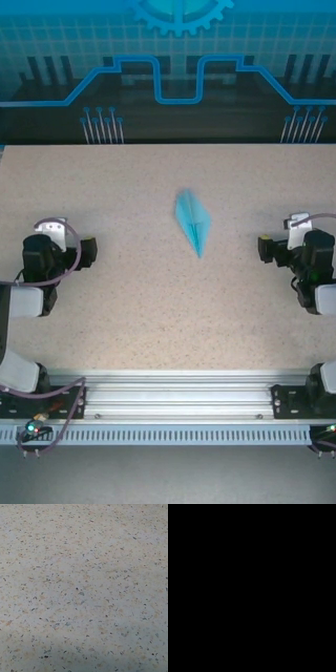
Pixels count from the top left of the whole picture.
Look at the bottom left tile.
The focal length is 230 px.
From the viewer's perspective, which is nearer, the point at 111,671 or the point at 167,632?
the point at 111,671

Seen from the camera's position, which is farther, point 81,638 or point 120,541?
point 120,541

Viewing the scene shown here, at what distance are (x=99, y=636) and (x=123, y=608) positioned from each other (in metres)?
0.037

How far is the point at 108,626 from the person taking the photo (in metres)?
0.197

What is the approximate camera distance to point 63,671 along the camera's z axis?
0.168m

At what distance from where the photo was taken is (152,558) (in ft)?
0.843

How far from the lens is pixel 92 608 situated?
8.16 inches

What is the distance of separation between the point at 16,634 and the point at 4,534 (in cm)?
13.3

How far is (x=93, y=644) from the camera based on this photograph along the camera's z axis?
0.607 ft

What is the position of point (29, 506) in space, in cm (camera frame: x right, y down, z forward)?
(-7.3, -10.9, 30.4)

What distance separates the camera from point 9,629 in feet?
0.611

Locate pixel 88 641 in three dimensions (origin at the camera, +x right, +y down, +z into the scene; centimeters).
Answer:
(0.3, 4.4, 18.6)

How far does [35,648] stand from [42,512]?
7.42 inches

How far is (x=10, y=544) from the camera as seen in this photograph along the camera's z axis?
0.829ft

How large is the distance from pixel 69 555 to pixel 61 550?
0.038 feet

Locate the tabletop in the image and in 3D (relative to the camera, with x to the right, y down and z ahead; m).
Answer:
[82,567], at (-0.002, -0.022, 0.240)

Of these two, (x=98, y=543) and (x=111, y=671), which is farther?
(x=98, y=543)

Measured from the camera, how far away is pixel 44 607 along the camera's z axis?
0.203 meters
